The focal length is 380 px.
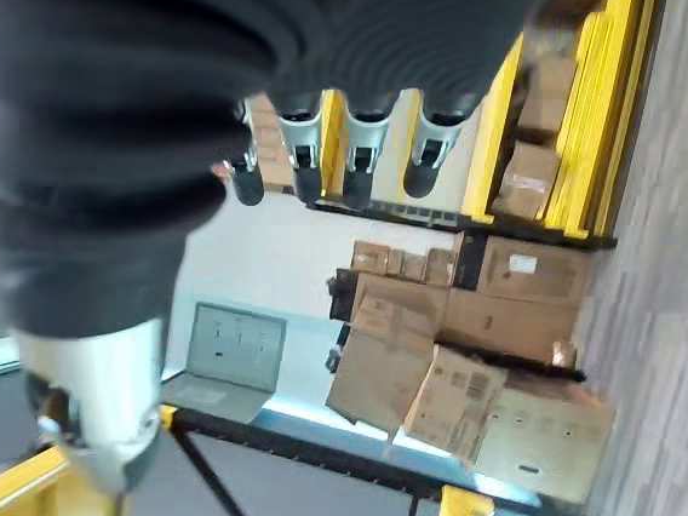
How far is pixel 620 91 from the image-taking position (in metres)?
1.61

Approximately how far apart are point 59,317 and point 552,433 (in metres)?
1.54

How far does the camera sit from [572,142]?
1.63 meters

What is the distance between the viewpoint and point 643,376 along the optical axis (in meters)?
1.32

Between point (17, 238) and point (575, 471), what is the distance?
163.4 cm

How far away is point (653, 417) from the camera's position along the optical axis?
1.22m

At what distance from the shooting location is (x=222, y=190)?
2.98 inches

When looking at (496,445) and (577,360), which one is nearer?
(496,445)

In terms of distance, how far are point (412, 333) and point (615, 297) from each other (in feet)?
2.56

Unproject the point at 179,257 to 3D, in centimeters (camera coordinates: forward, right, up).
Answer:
(7.8, -3.5, 0.0)

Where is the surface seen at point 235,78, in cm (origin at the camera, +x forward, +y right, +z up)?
(6.2, -1.8, 2.9)

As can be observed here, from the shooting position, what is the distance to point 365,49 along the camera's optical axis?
0.07 m

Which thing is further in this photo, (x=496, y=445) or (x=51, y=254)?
(x=496, y=445)

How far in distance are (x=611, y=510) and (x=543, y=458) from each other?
28.0 centimetres

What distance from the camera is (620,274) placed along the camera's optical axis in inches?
62.10

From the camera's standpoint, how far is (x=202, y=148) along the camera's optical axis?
64 mm

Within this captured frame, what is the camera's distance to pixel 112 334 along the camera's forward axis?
0.07 m

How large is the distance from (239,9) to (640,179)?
194.2cm

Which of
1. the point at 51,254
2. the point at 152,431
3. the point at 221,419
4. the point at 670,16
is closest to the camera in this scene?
the point at 51,254

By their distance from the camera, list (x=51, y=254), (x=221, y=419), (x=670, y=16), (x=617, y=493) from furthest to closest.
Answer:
(x=670, y=16), (x=617, y=493), (x=221, y=419), (x=51, y=254)

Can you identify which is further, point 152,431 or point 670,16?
point 670,16

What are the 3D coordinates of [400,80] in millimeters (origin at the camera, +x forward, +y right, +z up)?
(83, 11, 36)
